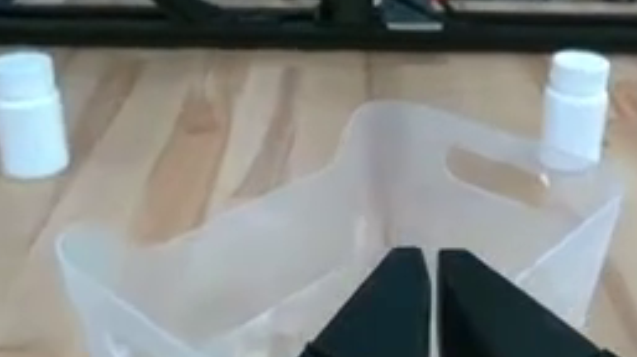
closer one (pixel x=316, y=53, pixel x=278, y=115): pixel x=278, y=115
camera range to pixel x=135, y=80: 66.9 cm
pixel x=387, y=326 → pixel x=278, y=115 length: 52.9 cm
